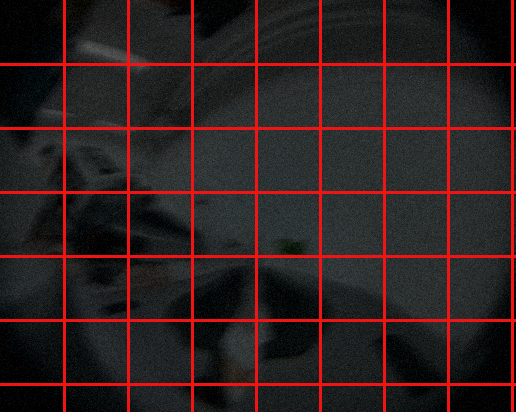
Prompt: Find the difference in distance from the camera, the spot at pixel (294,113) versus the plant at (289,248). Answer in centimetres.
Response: 14.9 centimetres farther.

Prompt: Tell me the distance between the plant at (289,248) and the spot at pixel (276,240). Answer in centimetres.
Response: Somewhere around 11.8 centimetres.

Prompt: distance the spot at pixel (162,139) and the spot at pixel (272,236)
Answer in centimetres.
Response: Just about 480.9 centimetres.

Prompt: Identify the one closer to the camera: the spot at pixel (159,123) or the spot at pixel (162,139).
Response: The spot at pixel (159,123) is closer.

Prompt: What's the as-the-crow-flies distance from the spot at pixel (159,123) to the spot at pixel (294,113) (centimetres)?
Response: approx 316.6 centimetres

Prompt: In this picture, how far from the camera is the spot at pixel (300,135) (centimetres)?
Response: I'd say 78.8 centimetres.

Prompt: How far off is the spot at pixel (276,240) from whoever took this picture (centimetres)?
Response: Its depth is about 77.1 centimetres.

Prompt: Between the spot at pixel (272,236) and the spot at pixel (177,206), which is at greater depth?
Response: It would be the spot at pixel (177,206).

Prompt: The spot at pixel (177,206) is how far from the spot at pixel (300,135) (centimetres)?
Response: It comes to 208.5 centimetres.

